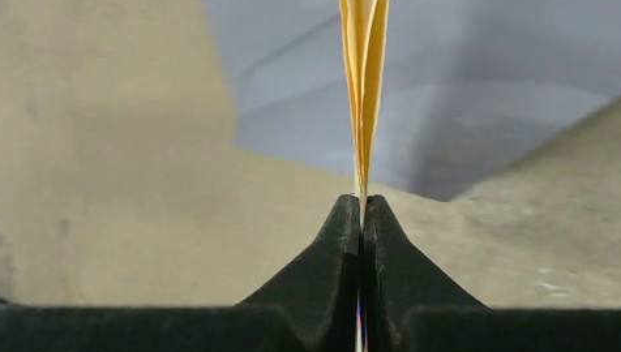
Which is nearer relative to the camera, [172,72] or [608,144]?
[608,144]

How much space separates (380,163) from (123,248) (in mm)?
216

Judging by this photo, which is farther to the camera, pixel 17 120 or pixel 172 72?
pixel 17 120

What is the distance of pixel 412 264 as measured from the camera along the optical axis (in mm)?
105

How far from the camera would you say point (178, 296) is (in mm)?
366

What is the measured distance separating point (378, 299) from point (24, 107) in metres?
0.387

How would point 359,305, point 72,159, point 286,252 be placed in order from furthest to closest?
point 72,159 > point 286,252 > point 359,305

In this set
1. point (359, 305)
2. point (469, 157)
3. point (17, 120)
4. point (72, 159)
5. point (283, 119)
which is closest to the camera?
point (359, 305)

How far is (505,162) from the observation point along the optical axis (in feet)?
0.678

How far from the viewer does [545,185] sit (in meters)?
0.201

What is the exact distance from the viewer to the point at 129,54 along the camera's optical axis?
322 mm

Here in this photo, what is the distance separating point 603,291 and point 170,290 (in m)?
0.259

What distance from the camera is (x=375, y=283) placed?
97 millimetres

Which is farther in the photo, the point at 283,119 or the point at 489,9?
the point at 283,119

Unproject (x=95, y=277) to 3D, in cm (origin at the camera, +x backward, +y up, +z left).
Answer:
(-42.2, -7.1, 15.0)

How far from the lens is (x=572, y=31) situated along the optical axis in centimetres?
17.8

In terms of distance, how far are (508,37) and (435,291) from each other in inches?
5.14

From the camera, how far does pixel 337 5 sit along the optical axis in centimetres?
23.0

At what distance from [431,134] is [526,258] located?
61 mm

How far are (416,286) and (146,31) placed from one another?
0.258 metres

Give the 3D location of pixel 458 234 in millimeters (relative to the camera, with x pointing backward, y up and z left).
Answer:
(-229, -24, -61)

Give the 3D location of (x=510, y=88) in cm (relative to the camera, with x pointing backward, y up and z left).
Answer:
(-19.7, 3.2, -7.2)

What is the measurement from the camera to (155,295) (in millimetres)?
381
